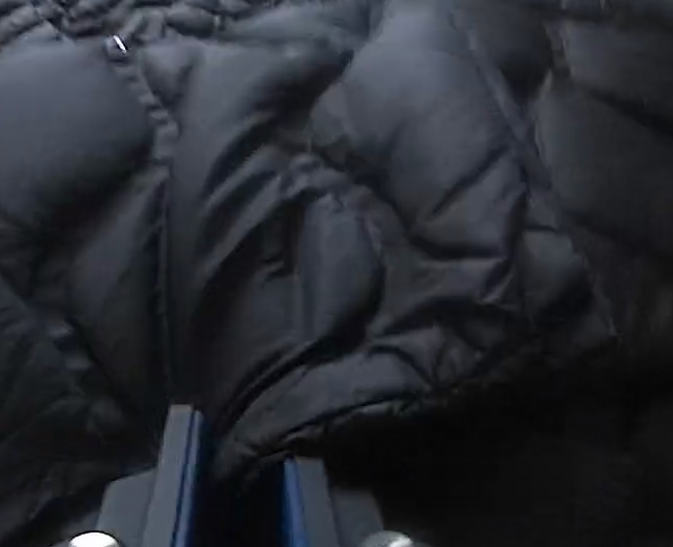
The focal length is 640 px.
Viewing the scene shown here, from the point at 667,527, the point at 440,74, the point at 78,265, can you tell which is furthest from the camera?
the point at 440,74

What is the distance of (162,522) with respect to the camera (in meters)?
0.09

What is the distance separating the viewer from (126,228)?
170mm

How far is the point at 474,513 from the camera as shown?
0.440 feet

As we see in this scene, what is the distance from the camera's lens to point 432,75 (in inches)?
7.97

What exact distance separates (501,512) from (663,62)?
0.19m

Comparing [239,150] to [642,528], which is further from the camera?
[239,150]

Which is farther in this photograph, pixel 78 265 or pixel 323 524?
pixel 78 265

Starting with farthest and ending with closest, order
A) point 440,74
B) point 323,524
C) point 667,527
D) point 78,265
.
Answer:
point 440,74 > point 78,265 > point 667,527 > point 323,524

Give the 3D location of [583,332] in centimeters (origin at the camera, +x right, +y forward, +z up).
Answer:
(6.1, 14.8, -1.4)

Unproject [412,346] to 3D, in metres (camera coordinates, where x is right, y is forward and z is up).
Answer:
(0.017, 0.142, -0.016)

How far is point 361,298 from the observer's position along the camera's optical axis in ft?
0.50

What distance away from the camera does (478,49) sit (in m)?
0.22

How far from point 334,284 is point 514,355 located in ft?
0.15

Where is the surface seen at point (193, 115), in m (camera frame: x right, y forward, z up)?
(-0.046, 0.201, 0.052)

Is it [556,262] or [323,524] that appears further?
[556,262]

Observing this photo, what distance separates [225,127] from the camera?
0.637 ft

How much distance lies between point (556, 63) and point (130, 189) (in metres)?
0.16

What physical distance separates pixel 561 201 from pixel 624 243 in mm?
22

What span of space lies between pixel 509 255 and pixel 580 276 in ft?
0.07

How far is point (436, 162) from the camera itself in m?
0.17

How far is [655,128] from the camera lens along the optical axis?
0.20 m

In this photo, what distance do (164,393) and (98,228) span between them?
0.06 m
